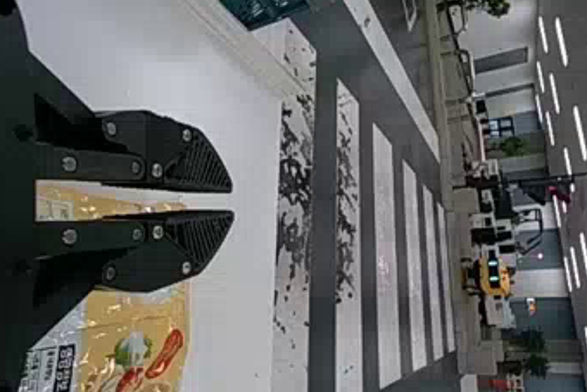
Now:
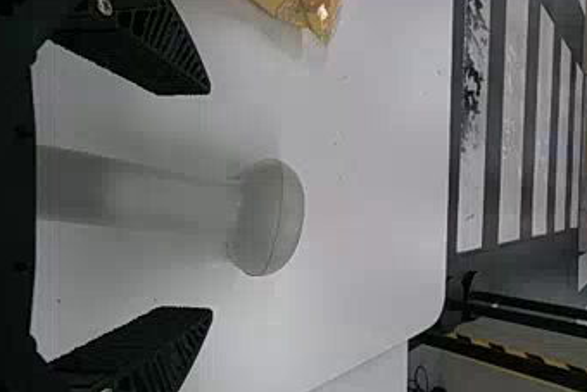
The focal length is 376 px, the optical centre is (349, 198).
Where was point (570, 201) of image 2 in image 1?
[445, 326]
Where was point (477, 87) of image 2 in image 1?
[350, 238]
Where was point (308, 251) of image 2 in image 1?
out of view
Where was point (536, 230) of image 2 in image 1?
[416, 363]
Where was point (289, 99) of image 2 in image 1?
out of view
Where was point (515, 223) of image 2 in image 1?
[396, 361]
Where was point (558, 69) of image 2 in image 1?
[422, 210]
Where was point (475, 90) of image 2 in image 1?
[348, 241]
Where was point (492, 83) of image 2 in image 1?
[364, 232]
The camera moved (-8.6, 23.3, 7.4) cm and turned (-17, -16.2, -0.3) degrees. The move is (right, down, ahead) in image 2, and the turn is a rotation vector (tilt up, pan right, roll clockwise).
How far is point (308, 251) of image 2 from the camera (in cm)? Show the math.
Same point in image 1: out of view, so can't triangulate
Estimated depth ≈ 30.6 cm
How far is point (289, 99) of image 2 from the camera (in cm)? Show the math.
Same point in image 1: out of view, so can't triangulate
Estimated depth ≈ 28.6 cm
